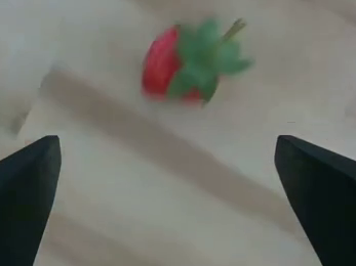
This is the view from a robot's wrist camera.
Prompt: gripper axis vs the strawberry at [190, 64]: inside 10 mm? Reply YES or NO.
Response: NO

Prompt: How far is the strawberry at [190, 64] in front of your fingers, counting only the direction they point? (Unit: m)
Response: 0.027 m

